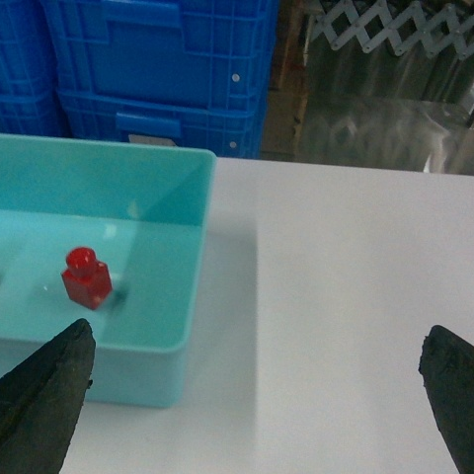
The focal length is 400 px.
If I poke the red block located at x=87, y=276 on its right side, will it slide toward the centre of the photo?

no

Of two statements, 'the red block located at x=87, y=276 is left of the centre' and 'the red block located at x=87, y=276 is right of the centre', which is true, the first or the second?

the first

